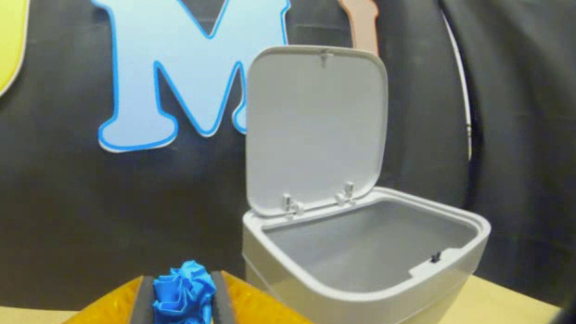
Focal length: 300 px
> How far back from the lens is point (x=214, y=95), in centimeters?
45.6
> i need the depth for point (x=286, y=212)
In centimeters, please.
35.5
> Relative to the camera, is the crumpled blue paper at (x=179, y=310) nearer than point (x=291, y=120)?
Yes
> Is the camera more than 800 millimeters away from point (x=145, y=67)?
No
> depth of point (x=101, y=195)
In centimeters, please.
40.0
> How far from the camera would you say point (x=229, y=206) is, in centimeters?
50.7
